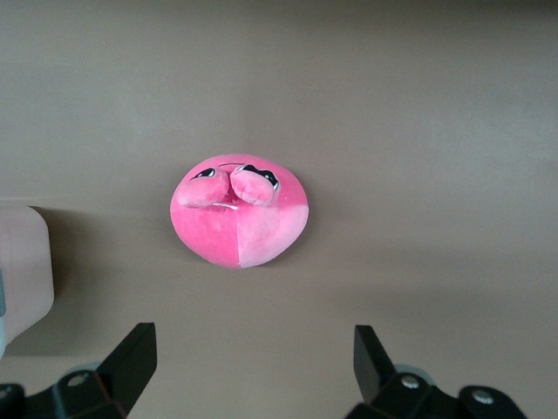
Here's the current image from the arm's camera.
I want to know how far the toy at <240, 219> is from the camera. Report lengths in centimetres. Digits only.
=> 40.2
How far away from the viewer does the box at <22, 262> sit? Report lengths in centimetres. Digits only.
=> 47.2
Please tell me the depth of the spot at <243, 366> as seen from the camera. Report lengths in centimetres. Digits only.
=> 56.9
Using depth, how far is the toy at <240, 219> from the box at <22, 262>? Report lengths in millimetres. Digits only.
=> 331
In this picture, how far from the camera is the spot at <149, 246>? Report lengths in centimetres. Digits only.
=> 54.9
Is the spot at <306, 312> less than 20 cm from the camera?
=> No.
